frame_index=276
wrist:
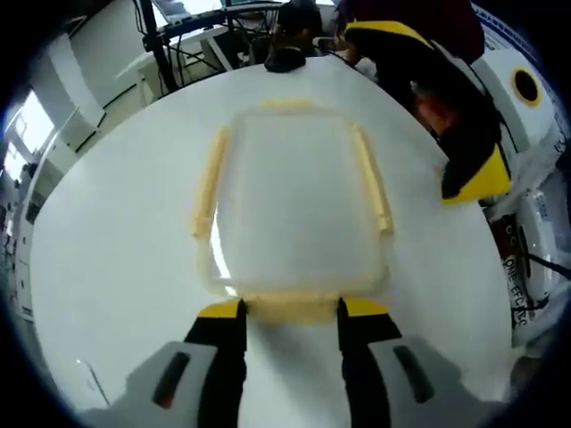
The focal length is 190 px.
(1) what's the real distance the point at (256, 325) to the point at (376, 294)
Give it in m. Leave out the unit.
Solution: 0.091
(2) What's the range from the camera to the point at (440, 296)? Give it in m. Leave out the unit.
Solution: 0.114
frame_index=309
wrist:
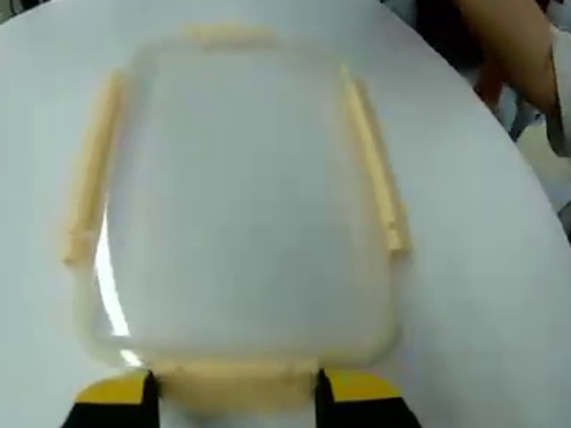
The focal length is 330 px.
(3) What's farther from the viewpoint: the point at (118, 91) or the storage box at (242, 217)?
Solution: point at (118, 91)
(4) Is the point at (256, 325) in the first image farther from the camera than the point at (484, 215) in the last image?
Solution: No.
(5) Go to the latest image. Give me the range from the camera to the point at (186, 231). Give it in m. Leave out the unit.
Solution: 0.141
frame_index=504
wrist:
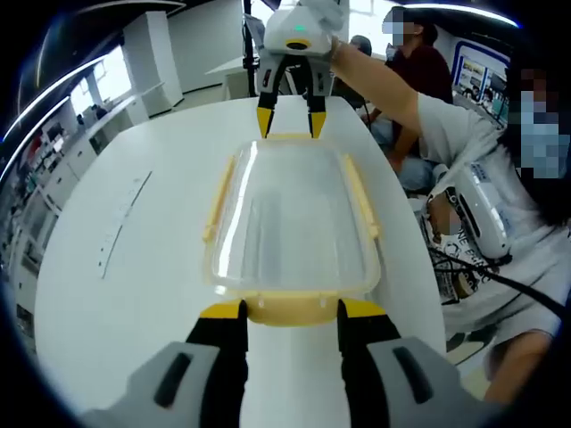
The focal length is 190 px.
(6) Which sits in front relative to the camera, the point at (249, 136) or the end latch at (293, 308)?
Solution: end latch at (293, 308)
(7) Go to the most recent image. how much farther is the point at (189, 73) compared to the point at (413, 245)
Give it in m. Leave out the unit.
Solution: 2.855
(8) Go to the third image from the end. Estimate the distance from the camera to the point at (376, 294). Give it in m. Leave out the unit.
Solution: 0.122
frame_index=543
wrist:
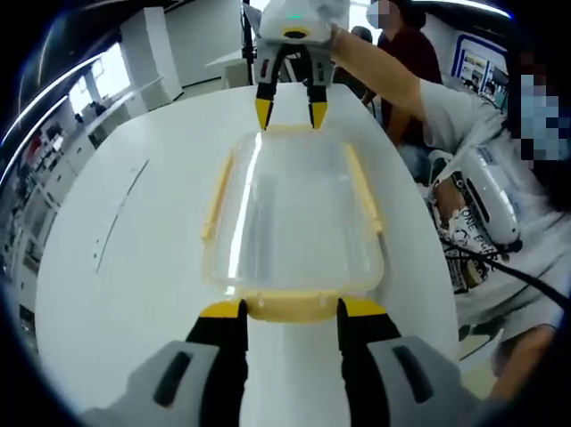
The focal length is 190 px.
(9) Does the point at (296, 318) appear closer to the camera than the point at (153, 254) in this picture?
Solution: Yes.
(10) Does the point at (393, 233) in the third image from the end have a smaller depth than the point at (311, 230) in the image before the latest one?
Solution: Yes.
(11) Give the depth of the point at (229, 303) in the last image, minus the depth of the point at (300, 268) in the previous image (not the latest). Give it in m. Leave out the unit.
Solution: -0.098
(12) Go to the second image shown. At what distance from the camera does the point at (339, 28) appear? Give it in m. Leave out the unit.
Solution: 0.232
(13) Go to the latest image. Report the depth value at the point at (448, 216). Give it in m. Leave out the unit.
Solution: 0.243
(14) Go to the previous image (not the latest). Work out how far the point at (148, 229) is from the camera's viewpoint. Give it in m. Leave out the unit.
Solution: 0.271
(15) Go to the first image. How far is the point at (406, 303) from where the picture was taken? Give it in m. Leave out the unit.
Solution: 0.116
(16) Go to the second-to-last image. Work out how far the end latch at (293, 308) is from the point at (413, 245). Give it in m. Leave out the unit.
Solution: 0.224
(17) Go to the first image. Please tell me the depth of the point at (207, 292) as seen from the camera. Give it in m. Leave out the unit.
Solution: 0.125
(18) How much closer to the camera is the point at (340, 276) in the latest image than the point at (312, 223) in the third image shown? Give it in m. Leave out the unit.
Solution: 0.042
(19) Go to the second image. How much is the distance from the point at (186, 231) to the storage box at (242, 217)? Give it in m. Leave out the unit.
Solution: 0.026
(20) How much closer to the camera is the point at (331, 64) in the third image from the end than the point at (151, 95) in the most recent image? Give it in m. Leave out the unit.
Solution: 2.240
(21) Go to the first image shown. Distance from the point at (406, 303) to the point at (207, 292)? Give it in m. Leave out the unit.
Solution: 0.156
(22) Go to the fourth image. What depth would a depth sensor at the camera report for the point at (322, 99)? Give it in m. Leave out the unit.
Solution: 0.211
